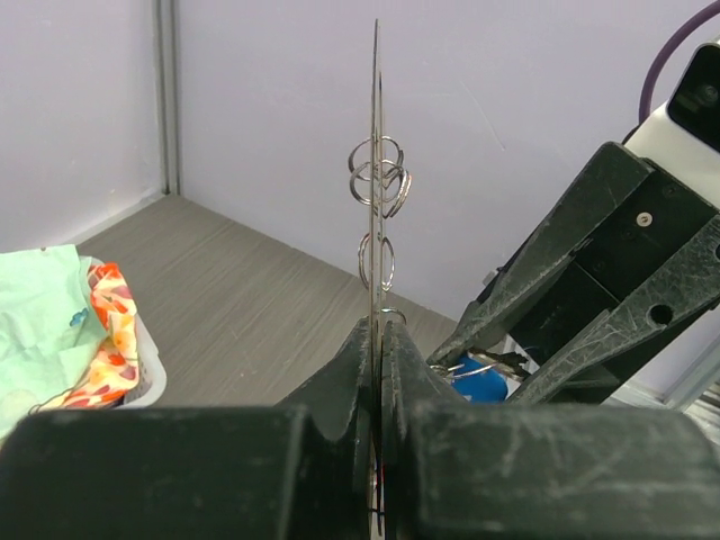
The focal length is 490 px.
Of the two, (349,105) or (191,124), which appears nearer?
(349,105)

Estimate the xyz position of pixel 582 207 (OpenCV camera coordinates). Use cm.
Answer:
(9.0, -2.5, 19.3)

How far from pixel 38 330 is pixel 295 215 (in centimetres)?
46.2

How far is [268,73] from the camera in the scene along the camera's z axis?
796 millimetres

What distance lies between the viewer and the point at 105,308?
1.828ft

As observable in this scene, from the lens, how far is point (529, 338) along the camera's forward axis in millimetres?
227

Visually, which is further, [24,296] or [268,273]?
[268,273]

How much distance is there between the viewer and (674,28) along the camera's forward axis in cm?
54.6

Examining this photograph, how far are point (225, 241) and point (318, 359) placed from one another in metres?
0.309

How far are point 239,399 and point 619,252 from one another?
0.556 meters

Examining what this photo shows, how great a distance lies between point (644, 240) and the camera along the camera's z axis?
0.195 meters

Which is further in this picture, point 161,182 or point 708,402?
point 161,182

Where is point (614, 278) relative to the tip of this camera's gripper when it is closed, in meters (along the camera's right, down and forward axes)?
(0.104, -0.015, 0.053)

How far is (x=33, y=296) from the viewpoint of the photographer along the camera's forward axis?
0.589 meters

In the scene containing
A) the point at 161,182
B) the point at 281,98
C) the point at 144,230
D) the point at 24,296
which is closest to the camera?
the point at 24,296

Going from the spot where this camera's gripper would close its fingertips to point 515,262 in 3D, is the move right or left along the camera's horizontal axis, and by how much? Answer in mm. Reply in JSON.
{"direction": "right", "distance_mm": 58}

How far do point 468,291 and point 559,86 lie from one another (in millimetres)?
360

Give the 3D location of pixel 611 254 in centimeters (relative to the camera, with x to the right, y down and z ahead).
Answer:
(10.8, -0.6, 20.3)

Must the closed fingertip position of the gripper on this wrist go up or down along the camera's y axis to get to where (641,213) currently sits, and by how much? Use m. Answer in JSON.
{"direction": "up", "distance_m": 0.042}

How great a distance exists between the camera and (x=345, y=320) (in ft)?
2.628

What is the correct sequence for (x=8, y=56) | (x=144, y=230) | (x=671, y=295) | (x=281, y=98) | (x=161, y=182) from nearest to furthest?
(x=671, y=295), (x=8, y=56), (x=281, y=98), (x=144, y=230), (x=161, y=182)

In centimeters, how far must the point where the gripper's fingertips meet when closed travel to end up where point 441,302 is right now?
74.1

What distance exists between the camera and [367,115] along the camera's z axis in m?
0.760

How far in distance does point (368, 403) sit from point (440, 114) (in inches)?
26.93

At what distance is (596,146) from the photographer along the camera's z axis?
64.3cm

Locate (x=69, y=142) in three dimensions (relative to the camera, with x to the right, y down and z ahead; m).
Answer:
(-0.444, -0.195, 0.763)

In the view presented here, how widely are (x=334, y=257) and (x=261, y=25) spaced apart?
0.399 m
